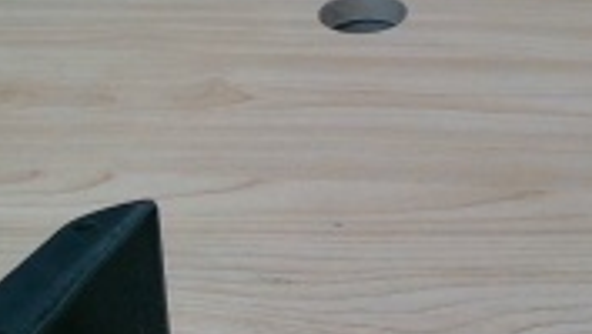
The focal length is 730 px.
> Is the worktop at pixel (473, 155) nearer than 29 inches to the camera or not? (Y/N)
Y
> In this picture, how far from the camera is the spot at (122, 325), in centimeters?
8.8 centimeters
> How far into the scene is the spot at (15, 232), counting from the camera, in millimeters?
296 millimeters
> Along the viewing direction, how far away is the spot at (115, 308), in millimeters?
87 millimeters
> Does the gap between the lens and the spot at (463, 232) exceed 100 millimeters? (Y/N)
Y
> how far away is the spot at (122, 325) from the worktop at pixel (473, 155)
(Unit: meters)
0.236 meters
